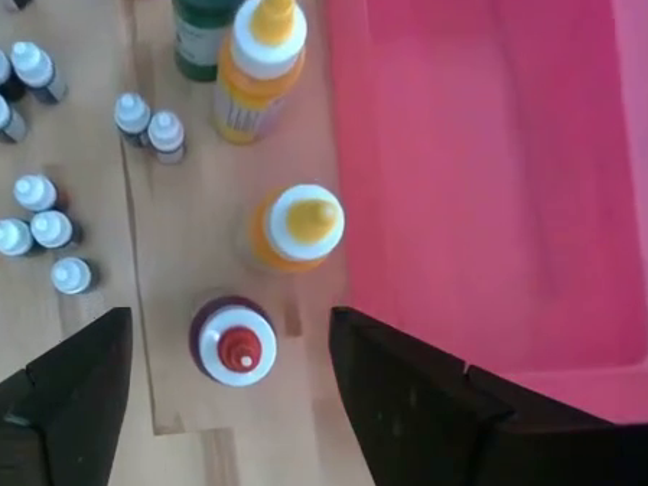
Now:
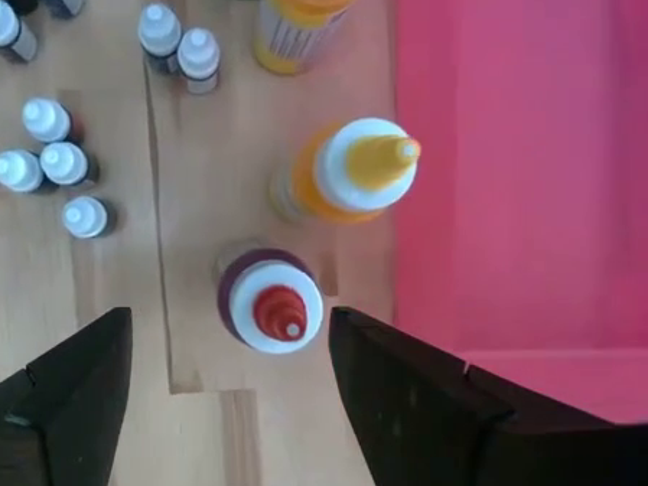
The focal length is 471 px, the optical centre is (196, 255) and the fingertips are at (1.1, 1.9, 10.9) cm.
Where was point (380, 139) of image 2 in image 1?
[308, 202]
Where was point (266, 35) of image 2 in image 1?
[222, 113]
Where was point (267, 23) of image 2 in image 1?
[221, 105]
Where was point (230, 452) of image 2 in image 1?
out of view
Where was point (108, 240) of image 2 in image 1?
[93, 295]
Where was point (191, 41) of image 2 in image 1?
[158, 122]
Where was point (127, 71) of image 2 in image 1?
[105, 146]
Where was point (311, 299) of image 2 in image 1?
[266, 338]
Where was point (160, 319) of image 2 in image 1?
[143, 366]
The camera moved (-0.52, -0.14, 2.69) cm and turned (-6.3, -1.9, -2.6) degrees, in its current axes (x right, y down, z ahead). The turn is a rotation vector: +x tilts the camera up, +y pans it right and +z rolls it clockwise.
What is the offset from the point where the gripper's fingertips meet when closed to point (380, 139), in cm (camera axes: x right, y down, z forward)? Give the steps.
In image 1: (308, 202)
Lens distortion: small
Without the rotation = (308, 202) rotated by (6.3, 1.9, 2.6) degrees = (330, 154)
Disparity in x = 330 - 380 = -50 px
Pixels from centre = 330 - 196 = 134 px
Depth = (focal length * move right - pixels from centre * move ahead) / disparity = (471 * (-0.52) - 134 * 2.69) / (-50) = (-244.92 - 360.46) / (-50) = -605.38 / (-50) = 12.1 cm
Right of the camera = (x - centre x) * depth / focal length = (380 - 196) * 12.1 / 471 = 4.7 cm
Down from the camera = (y - centre y) * depth / focal length = (139 - 255) * 12.1 / 471 = -3.0 cm
From the fingertips = (right, down, depth) - fingertips = (4.7, -3.0, 12.1) - (1.1, 1.9, 10.9) = (3.6, -4.9, 1.2) cm
Between the fingers? no
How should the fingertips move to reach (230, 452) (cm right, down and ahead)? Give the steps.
In image 1: out of view, so can't triangulate
Depth ≈ 23.8 cm
Right of the camera = (x - centre x) * depth / focal length = (230 - 196) * 23.8 / 471 = 1.7 cm
Down from the camera = (y - centre y) * depth / focal length = (452 - 255) * 23.8 / 471 = 10.0 cm
From the fingertips = (right, down, depth) - fingertips = (1.7, 10.0, 23.8) - (1.1, 1.9, 10.9) = (0.6, 8.1, 12.9) cm
Between the fingers? no
